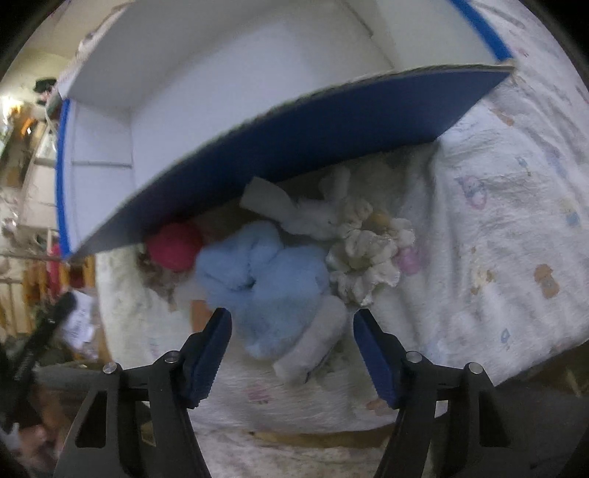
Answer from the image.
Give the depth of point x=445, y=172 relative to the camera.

0.120 m.

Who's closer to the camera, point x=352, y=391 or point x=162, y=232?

Point x=352, y=391.

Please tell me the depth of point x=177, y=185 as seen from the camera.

0.086 m.

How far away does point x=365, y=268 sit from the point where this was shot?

0.125 m.

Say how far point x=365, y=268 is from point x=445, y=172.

0.088 m.

